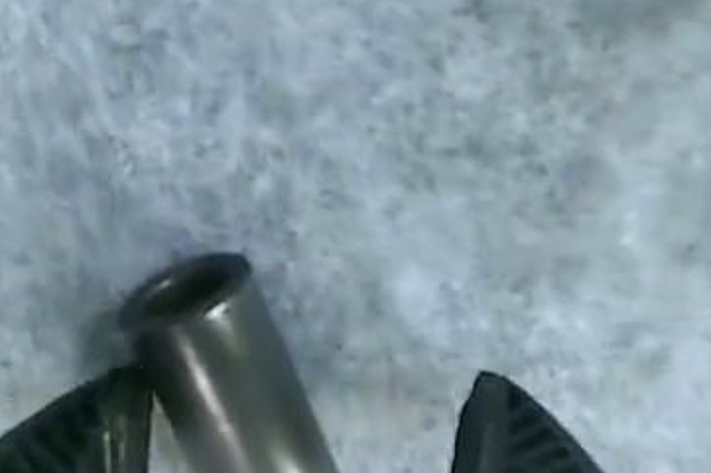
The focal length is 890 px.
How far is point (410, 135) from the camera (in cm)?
11.8
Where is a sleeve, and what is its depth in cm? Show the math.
Pixel: (219, 367)
Opposite edges: (171, 427), (295, 372)
Size in the image = √((295 − 171)² + (427 − 372)²) = 136 px
Real size ≈ 1.8 cm
Depth = focal length × real size ÷ size in the image = 890 × 1.8 ÷ 136 = 11.8 cm
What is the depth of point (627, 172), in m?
0.124
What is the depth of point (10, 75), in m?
0.109
